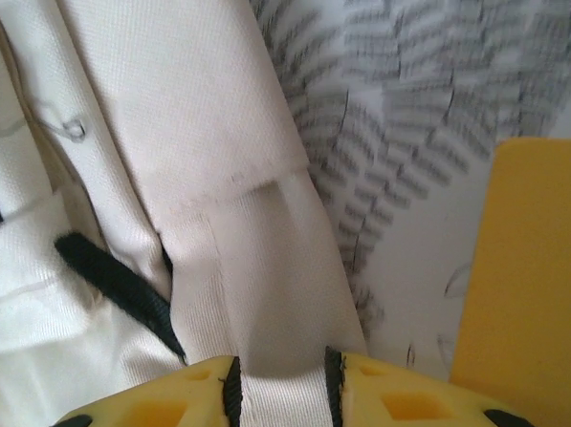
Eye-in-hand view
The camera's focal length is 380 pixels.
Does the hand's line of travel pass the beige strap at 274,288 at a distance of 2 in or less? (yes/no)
yes

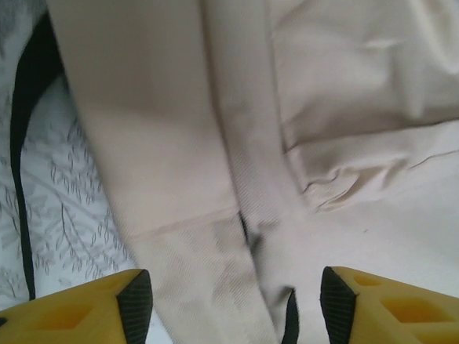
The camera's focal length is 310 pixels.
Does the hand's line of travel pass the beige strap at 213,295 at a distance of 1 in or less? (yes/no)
no

